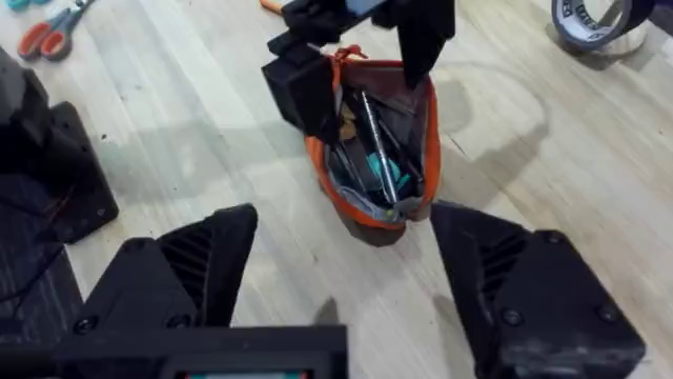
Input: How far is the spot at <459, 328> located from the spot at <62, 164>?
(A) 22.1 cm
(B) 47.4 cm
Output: B
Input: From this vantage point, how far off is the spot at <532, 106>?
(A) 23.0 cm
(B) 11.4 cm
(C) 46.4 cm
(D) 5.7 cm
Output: C
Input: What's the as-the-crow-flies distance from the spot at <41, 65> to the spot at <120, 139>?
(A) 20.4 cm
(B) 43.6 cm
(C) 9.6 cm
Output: A
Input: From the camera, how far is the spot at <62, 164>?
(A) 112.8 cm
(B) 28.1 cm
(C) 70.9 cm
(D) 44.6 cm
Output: D
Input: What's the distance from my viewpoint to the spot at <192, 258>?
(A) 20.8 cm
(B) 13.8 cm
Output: B
